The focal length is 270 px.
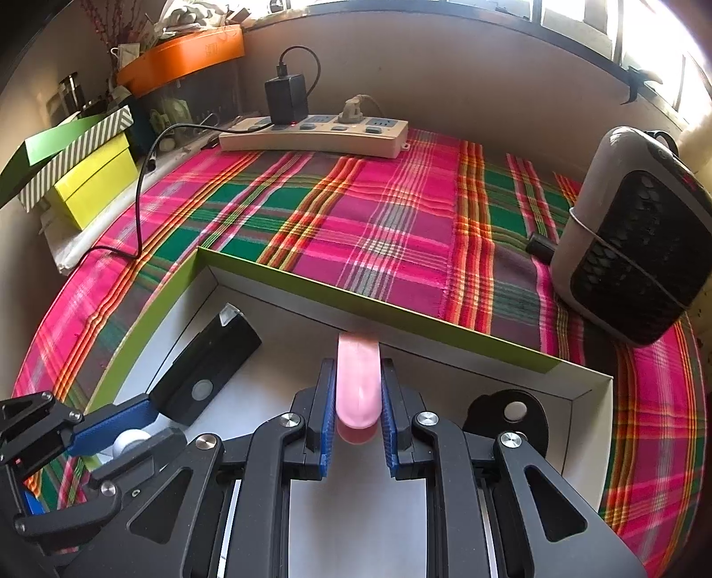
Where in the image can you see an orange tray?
[177,58]

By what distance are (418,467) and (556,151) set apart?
1.476 feet

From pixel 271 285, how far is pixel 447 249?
0.402 ft

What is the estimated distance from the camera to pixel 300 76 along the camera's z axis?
0.840 ft

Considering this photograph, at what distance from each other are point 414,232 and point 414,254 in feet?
0.077

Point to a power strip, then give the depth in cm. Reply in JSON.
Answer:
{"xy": [311, 133], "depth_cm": 27.2}

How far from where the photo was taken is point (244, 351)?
13.3 centimetres

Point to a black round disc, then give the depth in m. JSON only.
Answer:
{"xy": [507, 418], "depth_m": 0.095}

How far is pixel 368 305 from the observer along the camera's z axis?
0.120 meters

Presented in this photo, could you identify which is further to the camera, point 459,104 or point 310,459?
point 459,104

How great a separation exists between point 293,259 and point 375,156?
0.174m

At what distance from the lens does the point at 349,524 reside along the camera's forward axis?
3.55 inches

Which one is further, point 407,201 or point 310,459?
point 407,201

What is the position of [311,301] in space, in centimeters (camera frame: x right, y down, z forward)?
(-2.1, 0.2, 13.6)

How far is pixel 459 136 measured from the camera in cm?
35.0

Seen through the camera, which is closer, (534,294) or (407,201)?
(534,294)

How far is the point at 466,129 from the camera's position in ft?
1.101

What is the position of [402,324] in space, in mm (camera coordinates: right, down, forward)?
(22, 12, 120)

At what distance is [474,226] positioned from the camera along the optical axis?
0.201 m

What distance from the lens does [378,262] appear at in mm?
178
